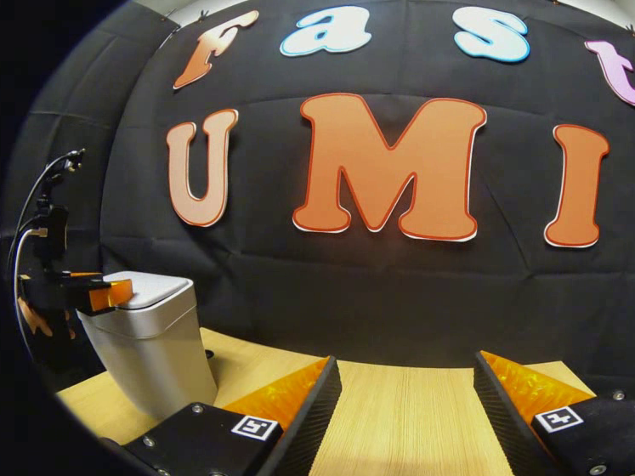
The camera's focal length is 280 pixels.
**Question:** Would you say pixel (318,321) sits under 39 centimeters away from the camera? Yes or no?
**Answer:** No

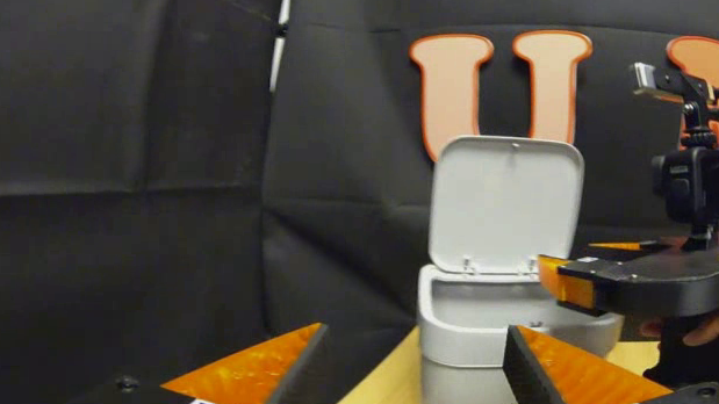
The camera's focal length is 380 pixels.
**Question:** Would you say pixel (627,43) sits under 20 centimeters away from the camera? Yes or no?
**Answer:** No

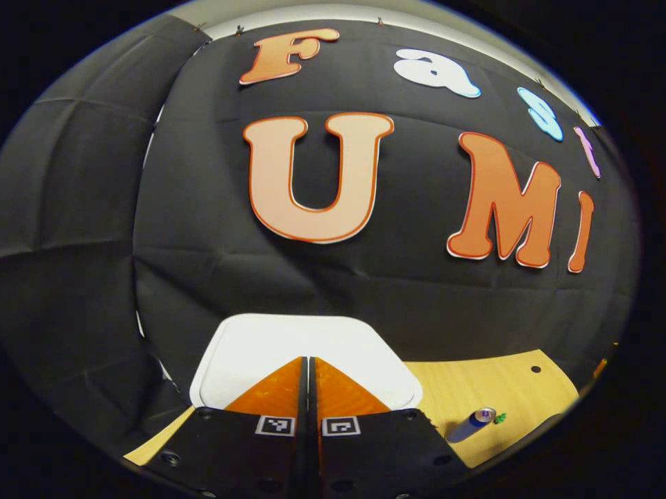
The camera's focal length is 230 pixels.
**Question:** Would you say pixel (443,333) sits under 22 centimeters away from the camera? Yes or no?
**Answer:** No

